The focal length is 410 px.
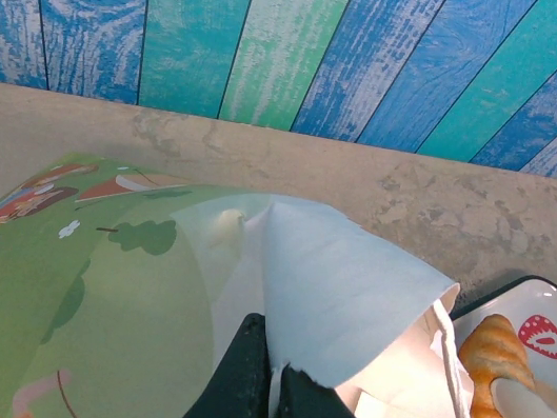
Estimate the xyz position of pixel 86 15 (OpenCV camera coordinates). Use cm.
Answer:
(-18.5, -18.7, 38.2)

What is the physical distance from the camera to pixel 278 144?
0.49 m

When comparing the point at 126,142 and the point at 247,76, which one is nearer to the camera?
the point at 126,142

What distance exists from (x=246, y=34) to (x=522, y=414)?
40.7 centimetres

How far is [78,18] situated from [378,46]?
0.31 meters

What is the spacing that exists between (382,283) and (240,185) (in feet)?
1.16

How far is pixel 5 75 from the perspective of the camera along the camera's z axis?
42.0 cm

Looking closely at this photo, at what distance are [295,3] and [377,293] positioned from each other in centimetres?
38.2

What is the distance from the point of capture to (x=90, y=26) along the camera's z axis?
391mm

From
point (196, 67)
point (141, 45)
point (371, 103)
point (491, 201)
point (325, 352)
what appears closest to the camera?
point (325, 352)

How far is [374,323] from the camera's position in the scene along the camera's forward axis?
78 millimetres

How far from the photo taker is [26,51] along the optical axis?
0.40 metres

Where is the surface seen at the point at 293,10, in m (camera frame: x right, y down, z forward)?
(0.015, -0.198, 0.401)

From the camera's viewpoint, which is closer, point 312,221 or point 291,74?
point 312,221

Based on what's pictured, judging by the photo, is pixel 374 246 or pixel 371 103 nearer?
pixel 374 246

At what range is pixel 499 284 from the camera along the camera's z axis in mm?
471

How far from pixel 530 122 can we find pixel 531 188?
0.331 ft

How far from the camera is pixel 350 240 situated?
10.1 cm

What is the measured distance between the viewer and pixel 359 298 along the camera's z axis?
8.3 centimetres

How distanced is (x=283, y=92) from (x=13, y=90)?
288 millimetres

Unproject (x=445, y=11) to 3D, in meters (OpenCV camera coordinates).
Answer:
(0.173, -0.205, 0.419)

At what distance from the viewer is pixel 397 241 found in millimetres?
461

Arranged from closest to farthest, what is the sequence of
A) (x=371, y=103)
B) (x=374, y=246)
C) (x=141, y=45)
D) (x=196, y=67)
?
(x=374, y=246) < (x=141, y=45) < (x=196, y=67) < (x=371, y=103)
